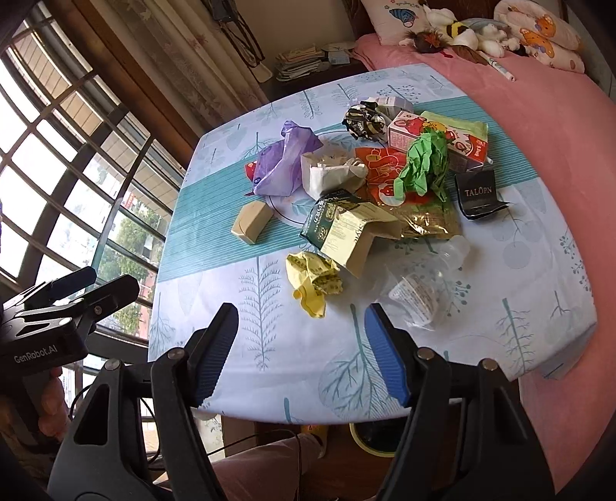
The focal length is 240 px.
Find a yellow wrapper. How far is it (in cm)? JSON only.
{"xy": [313, 275], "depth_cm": 21.6}
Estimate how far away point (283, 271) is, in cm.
31.3
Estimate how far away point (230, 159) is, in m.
0.510
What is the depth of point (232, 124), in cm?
61.5
